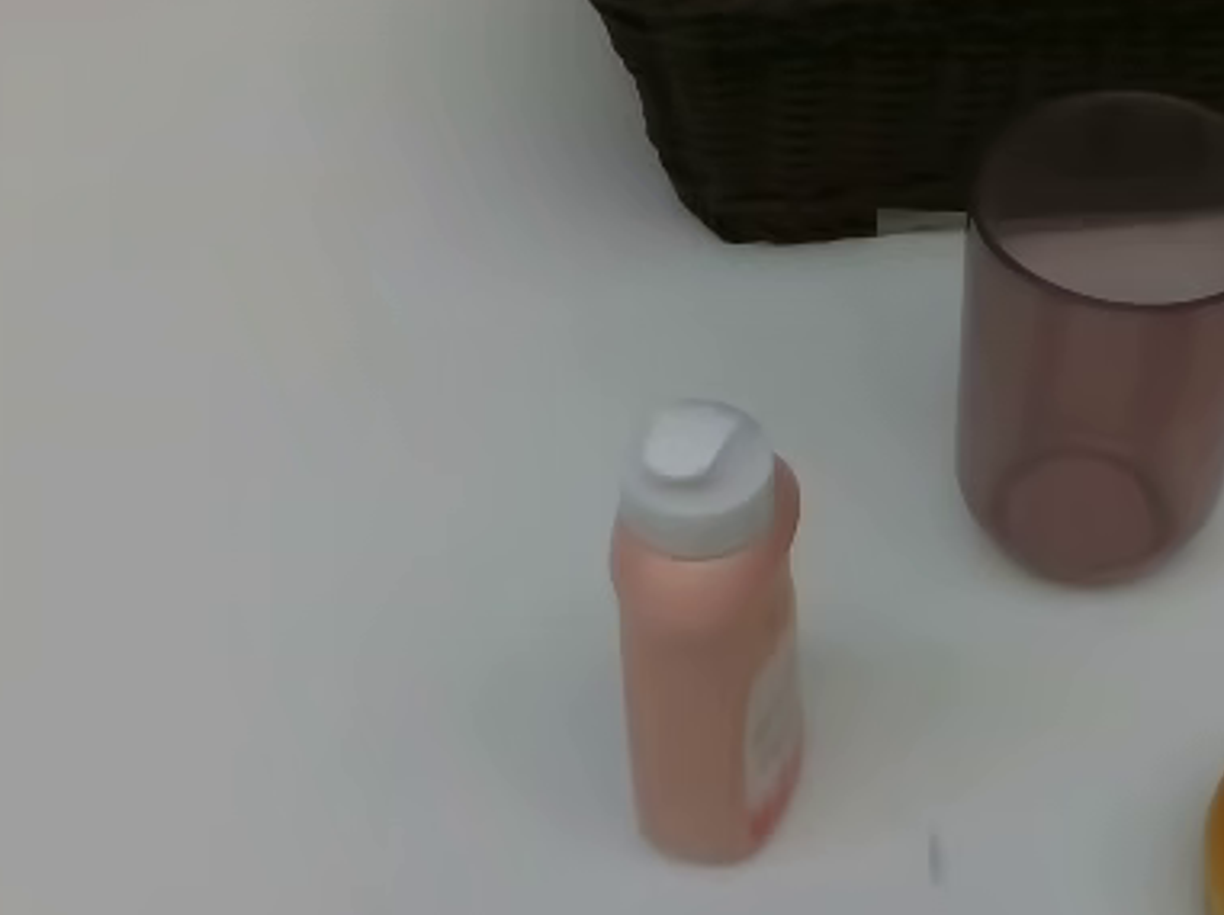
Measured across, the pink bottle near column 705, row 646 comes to 34 mm.
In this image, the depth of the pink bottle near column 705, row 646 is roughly 352 mm.
